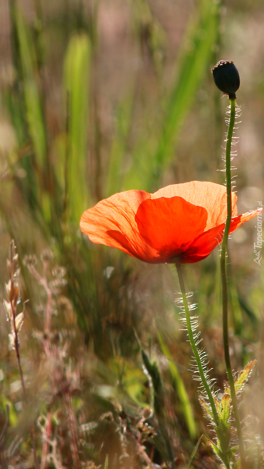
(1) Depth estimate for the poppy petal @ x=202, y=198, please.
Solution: About 248 millimeters.
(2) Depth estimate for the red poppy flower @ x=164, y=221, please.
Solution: About 228 millimeters.
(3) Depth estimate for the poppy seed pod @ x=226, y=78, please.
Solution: About 209 millimeters.
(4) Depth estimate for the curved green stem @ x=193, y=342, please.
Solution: About 221 millimeters.
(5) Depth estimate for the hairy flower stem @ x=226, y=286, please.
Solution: About 210 millimeters.
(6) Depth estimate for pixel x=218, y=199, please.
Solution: About 245 millimeters.
